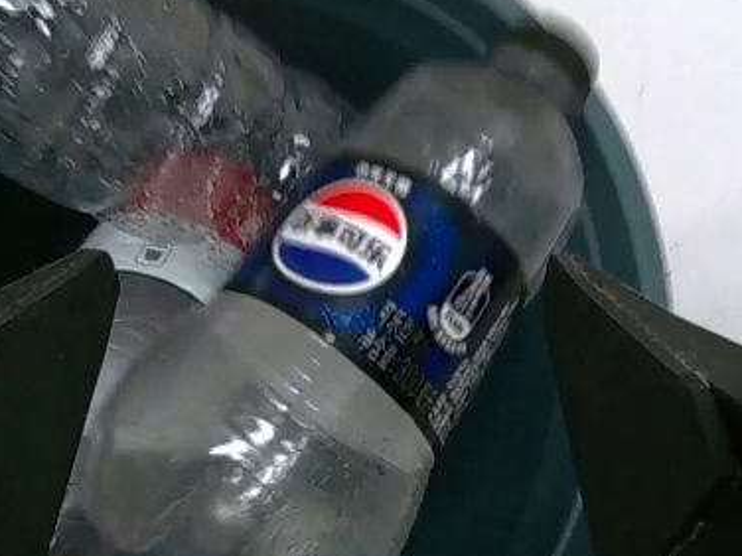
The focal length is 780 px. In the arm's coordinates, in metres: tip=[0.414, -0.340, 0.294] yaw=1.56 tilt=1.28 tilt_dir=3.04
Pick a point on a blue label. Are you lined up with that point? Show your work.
Blue label: at (381, 263)
Where the gripper would land if lowered vertically: (303, 292)
Error right in the picture ≈ 0.016 m
Error up in the picture ≈ 0.006 m
Picture right, in the arm's axes = (cos(yaw), sin(yaw)) = (cos(1.56), sin(1.56)) = (0.011, 1.000)
Picture up, in the arm's axes = (-sin(yaw), cos(yaw)) = (-1.000, 0.011)
Move = error right · picture right + error up · picture up = 0.016 · (0.011, 1.000) + 0.006 · (-1.000, 0.011) = (-0.006, 0.016) m
Target = tip + move = (0.414, -0.340) + (-0.006, 0.016) = (0.408, -0.324) m
Distance to move = √((-0.006)² + 0.016²) = 0.017 m
Lined up (within 0.02 m)? 0.017 < 0.02, so yes
